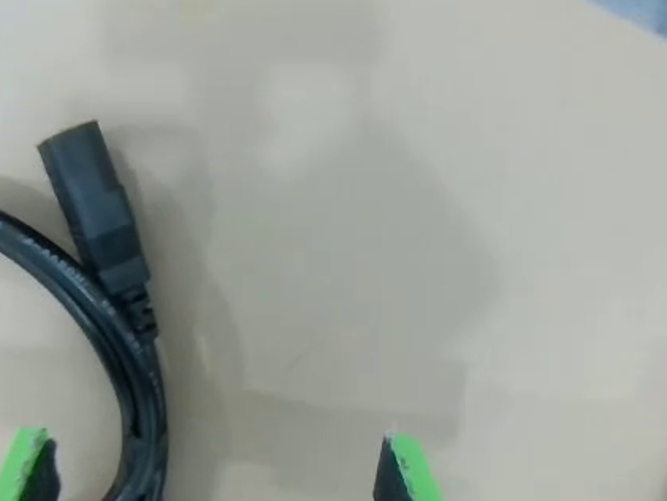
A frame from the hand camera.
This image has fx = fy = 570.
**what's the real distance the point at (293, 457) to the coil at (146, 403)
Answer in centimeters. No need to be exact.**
approximately 5 cm

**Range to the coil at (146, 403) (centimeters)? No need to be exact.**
approximately 14 cm

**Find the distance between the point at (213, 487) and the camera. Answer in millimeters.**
approximately 170 mm

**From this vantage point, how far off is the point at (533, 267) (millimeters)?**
approximately 174 mm

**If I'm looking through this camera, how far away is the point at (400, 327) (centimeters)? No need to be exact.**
approximately 17 cm

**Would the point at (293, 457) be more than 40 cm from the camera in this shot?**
nope

